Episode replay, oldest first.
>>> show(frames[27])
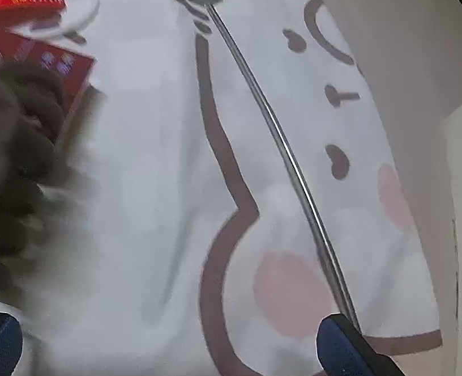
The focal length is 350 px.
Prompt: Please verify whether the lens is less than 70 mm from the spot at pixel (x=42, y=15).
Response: No

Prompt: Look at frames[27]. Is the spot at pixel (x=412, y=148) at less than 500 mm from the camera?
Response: Yes

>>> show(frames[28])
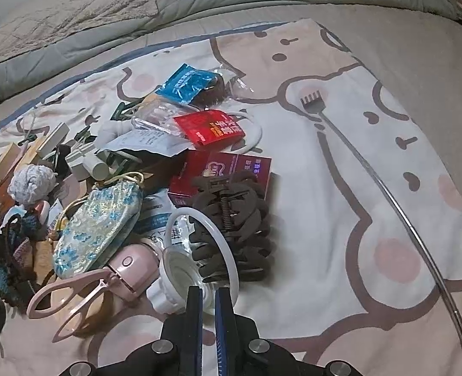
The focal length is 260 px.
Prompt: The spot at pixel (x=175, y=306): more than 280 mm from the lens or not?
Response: No

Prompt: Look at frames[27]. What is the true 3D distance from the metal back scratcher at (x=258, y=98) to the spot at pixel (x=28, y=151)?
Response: 142 mm

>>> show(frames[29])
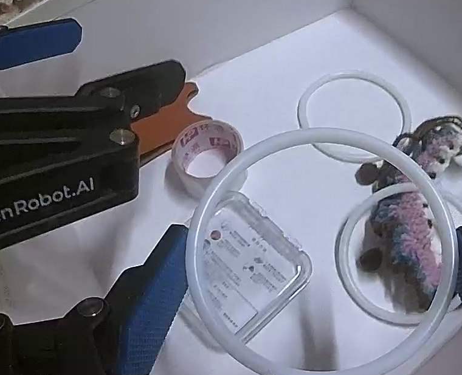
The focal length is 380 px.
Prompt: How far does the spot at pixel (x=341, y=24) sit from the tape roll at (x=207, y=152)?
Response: 170 mm

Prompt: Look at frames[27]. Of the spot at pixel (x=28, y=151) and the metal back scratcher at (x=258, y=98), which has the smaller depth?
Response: The spot at pixel (x=28, y=151)

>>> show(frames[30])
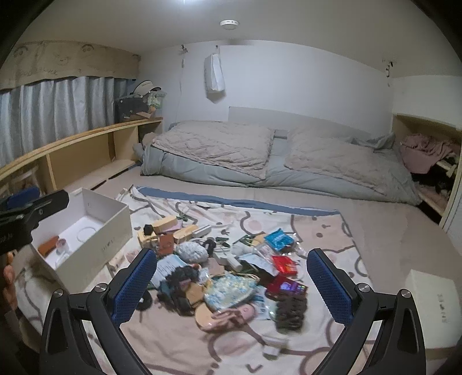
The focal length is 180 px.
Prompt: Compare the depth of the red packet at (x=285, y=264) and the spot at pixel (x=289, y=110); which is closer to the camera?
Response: The red packet at (x=285, y=264)

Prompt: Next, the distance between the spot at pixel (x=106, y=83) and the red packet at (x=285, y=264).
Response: 1524 mm

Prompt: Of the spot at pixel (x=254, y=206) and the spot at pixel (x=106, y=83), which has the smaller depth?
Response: The spot at pixel (x=254, y=206)

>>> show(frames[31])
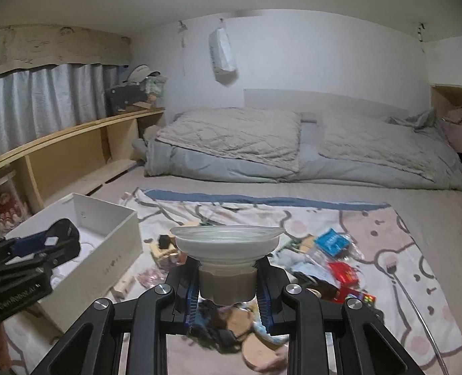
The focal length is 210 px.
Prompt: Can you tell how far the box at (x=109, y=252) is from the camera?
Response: 329 mm

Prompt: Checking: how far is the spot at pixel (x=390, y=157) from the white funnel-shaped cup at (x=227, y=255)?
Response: 1015 mm

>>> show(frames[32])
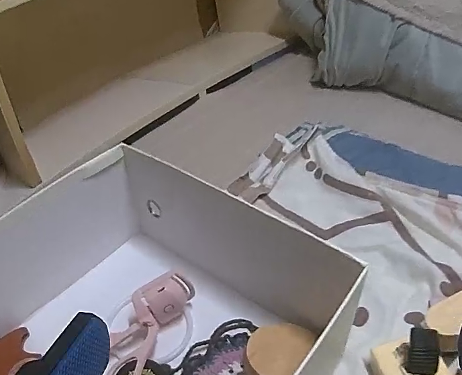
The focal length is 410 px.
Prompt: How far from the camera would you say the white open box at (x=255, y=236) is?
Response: 319 mm

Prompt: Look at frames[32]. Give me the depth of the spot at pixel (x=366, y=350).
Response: 320 mm

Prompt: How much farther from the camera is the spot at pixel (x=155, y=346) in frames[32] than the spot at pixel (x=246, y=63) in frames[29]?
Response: 52 mm

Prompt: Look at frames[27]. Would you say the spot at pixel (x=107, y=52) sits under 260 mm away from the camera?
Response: Yes

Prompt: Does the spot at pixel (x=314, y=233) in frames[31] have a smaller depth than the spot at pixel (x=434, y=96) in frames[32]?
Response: Yes

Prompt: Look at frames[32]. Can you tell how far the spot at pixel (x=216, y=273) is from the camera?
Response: 387 mm

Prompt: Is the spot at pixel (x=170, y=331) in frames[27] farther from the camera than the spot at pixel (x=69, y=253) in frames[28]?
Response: No

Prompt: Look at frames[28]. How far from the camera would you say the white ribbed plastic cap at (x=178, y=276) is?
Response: 170 mm

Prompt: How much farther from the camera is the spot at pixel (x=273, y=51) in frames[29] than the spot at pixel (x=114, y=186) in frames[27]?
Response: 144 mm

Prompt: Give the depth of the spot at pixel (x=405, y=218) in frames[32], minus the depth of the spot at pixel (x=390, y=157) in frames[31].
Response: -326 mm

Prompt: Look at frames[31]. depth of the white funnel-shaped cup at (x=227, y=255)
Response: 81 mm

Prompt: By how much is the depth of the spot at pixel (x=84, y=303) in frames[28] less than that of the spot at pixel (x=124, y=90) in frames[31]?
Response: 905 mm

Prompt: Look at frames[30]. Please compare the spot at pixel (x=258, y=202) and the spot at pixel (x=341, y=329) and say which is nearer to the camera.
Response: The spot at pixel (x=341, y=329)

